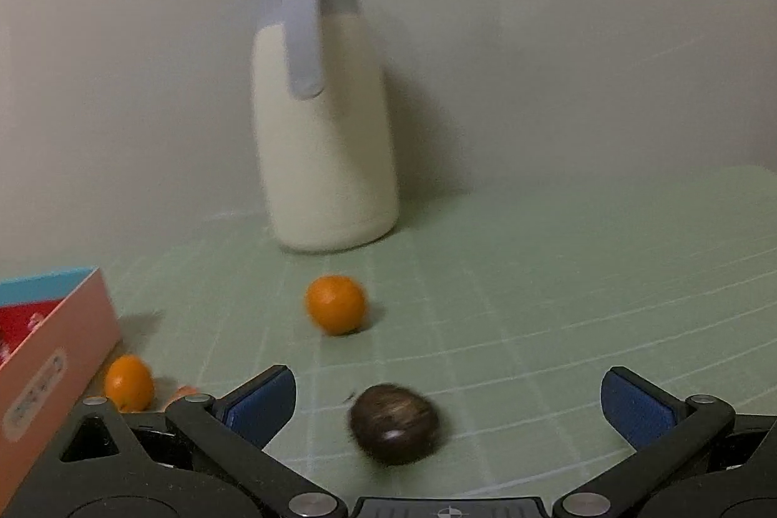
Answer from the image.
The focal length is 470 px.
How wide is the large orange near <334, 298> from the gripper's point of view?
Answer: roughly 3.8 centimetres
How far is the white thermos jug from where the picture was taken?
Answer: roughly 36.4 centimetres
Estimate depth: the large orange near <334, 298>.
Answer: roughly 27.1 centimetres
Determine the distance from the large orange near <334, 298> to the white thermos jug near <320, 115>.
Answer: roughly 17.3 centimetres
